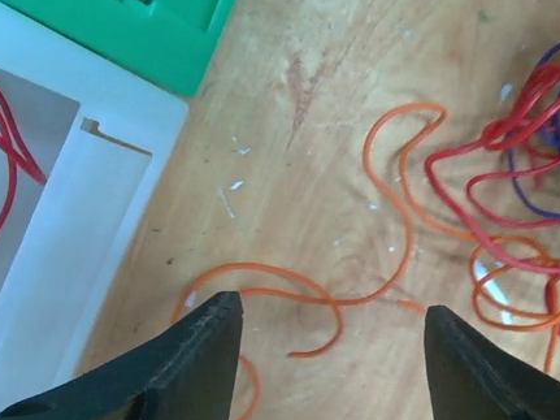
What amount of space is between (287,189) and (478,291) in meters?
0.079

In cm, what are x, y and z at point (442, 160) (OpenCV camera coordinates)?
(5.6, -1.7, 18.9)

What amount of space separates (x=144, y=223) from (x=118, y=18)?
74 mm

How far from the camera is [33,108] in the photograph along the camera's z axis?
168 millimetres

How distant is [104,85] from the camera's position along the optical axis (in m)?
0.124

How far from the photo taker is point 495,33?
18.5 centimetres

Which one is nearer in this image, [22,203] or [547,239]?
[22,203]

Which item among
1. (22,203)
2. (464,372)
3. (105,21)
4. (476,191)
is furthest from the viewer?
(476,191)

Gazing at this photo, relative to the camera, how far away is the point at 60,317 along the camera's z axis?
0.467 ft

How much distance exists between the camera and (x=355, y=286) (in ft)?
0.625

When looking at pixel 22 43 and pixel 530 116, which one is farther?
pixel 530 116

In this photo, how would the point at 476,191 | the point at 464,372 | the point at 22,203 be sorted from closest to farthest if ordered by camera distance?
1. the point at 464,372
2. the point at 22,203
3. the point at 476,191

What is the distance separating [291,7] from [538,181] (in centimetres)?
10.4

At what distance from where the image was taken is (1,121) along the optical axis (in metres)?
0.166

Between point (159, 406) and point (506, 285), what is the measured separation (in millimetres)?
154

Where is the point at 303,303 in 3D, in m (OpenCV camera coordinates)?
(0.008, 0.032, 0.189)

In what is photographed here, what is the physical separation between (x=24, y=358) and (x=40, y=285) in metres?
0.019

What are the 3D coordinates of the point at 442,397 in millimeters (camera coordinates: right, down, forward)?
(34, 39, 113)

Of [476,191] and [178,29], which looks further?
[476,191]

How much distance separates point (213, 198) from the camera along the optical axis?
181 mm

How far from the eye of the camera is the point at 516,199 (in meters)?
0.193

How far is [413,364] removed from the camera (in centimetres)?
19.7

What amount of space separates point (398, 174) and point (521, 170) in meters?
0.046
